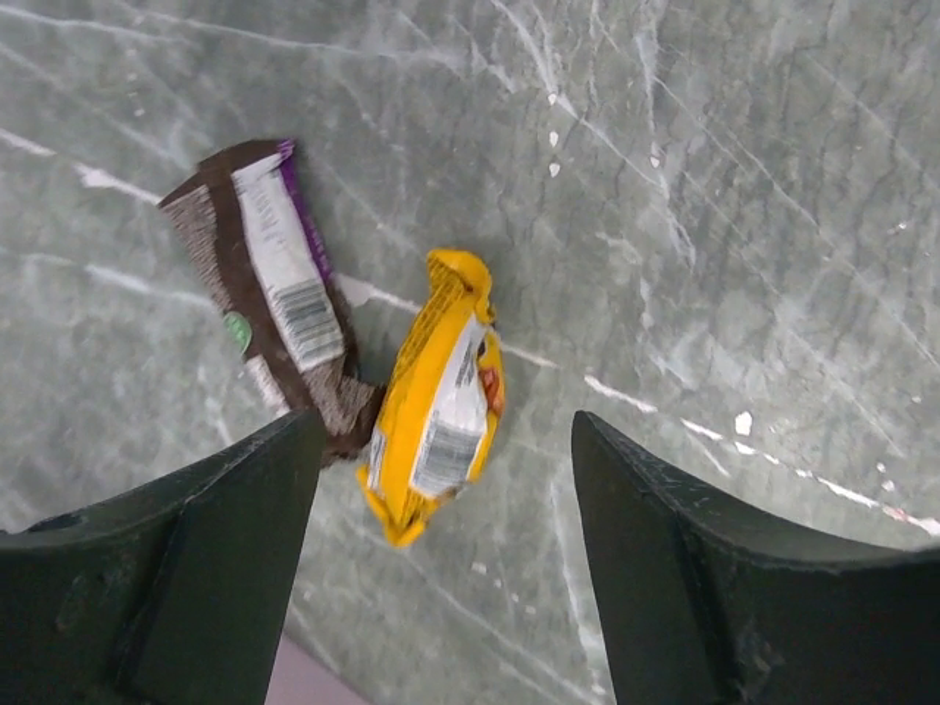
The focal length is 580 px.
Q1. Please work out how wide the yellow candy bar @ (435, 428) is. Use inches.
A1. 1.6 in

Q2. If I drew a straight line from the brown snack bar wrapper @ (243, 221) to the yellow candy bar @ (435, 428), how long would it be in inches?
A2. 4.2 in

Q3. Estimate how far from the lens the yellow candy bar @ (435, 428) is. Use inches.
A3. 8.0 in

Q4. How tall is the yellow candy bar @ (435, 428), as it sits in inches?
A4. 1.5 in

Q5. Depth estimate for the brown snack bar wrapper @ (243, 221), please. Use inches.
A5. 8.5 in

